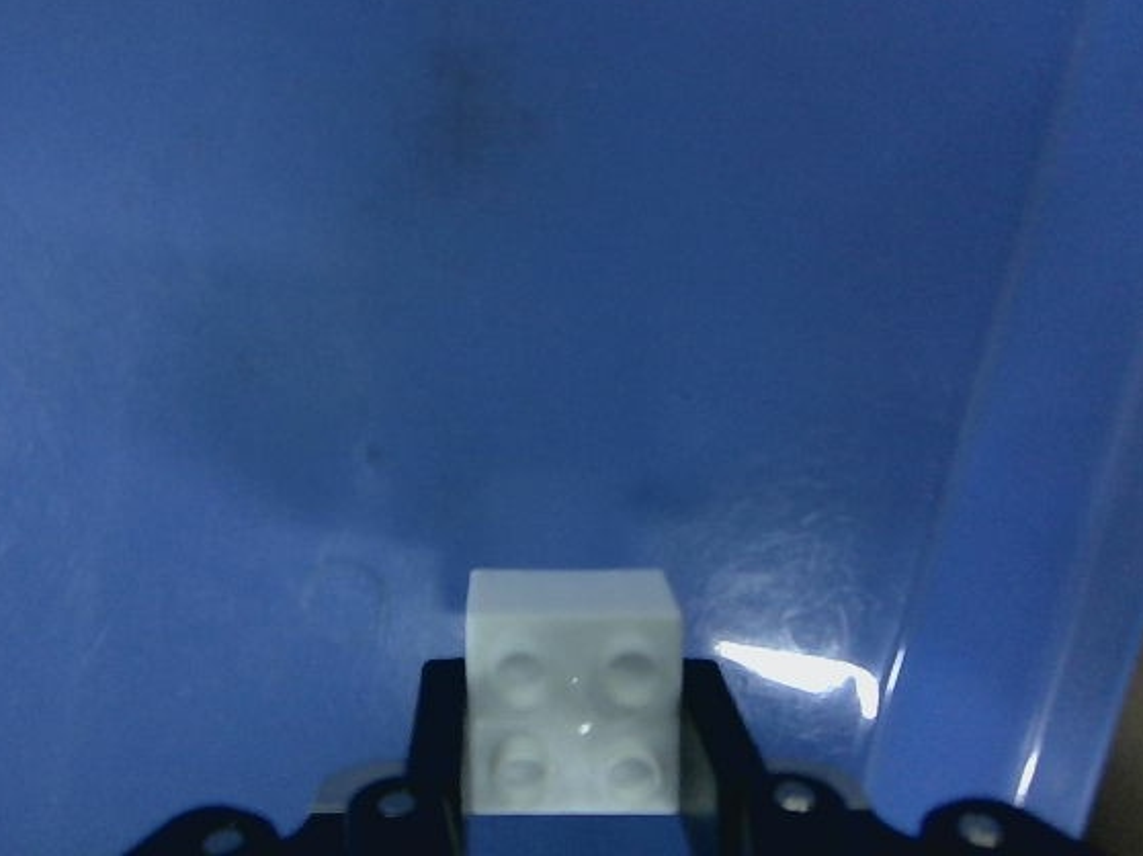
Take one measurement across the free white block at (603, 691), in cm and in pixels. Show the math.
Physical size ≈ 3.1 cm
Edge pixels: (468, 691), (679, 691)
Apparent size = 679 − 468 = 211 px
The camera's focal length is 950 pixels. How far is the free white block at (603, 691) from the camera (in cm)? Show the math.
Distance = focal length × physical size ÷ apparent size = 950 × 3.1 ÷ 211 = 14.0 cm
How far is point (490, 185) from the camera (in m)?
0.18
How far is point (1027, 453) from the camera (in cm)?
17.1
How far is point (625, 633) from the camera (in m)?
0.14
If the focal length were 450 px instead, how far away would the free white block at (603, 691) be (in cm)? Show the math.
Distance = focal length × physical size ÷ apparent size = 450 × 3.1 ÷ 211 = 6.6 cm
